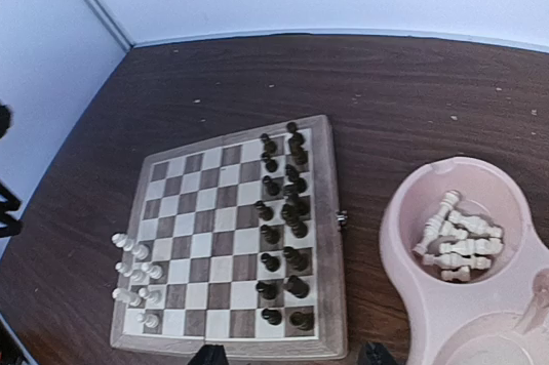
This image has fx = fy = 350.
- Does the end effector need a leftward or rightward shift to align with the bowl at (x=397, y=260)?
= right
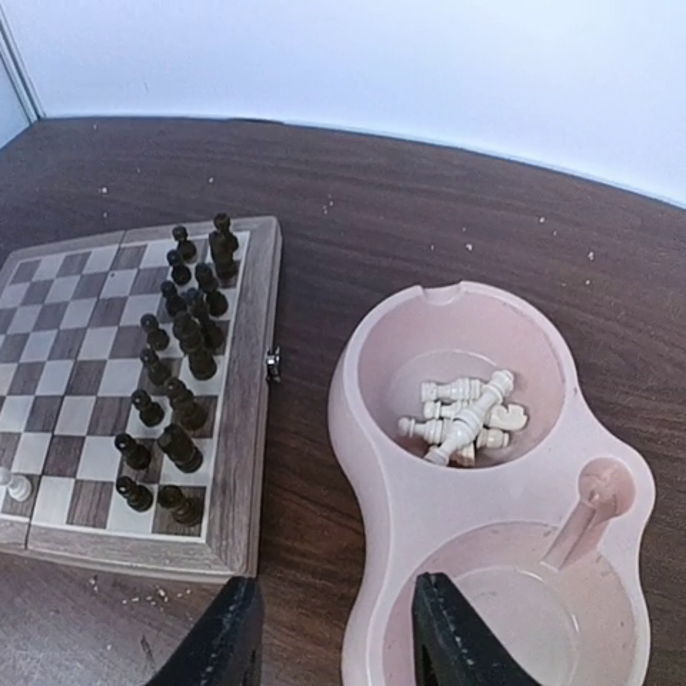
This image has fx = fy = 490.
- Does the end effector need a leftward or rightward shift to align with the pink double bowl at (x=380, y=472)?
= right
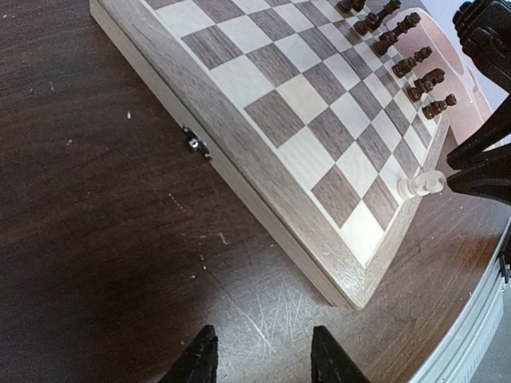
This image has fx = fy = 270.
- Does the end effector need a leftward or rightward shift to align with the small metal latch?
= left
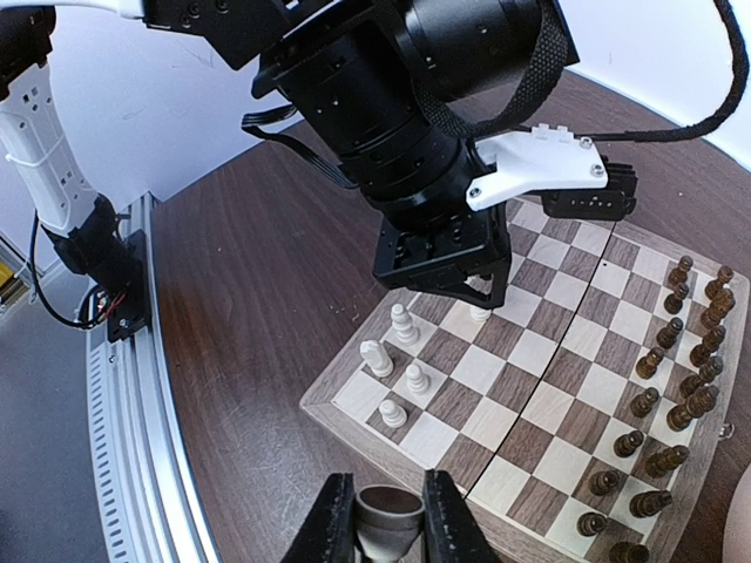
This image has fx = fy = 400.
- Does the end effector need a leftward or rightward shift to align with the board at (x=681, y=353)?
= right
